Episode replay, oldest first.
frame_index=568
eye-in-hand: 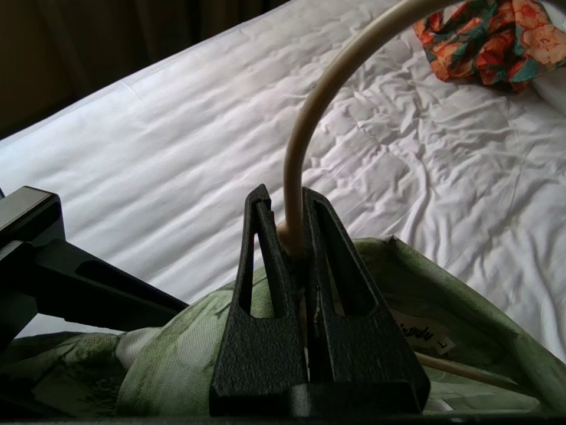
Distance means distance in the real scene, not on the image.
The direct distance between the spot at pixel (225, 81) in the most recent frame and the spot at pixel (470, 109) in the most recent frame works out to 50 centimeters.
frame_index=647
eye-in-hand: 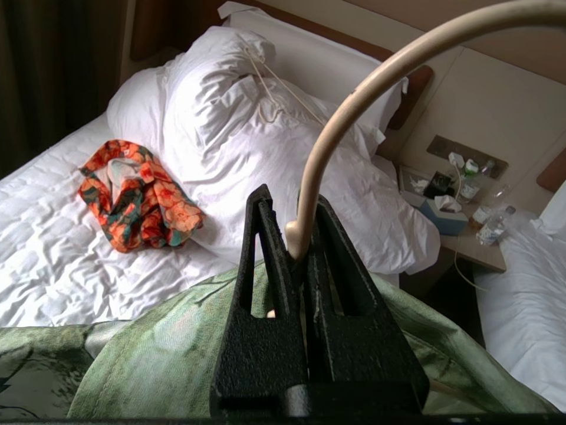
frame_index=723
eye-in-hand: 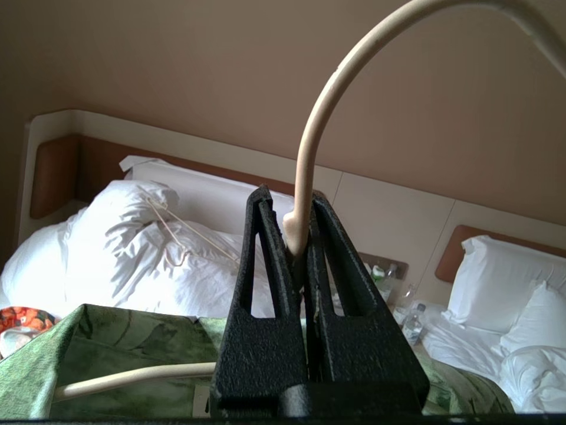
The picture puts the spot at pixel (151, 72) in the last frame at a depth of 157 centimeters.
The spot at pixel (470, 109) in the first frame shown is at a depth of 78 centimeters.
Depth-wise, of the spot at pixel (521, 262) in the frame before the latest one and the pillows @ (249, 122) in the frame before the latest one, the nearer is the pillows @ (249, 122) in the frame before the latest one.
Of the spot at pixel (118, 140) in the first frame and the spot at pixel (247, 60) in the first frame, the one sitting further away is the spot at pixel (247, 60) in the first frame.
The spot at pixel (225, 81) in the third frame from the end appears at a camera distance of 75 centimeters.
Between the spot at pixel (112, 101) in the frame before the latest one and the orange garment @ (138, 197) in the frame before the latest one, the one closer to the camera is the orange garment @ (138, 197) in the frame before the latest one.
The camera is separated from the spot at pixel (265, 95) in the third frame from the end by 75 centimeters.
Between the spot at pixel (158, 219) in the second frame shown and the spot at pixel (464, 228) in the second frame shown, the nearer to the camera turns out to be the spot at pixel (158, 219) in the second frame shown.
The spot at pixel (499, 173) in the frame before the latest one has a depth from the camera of 179 centimeters.
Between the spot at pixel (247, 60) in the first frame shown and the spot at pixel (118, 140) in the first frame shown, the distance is 32 centimeters.
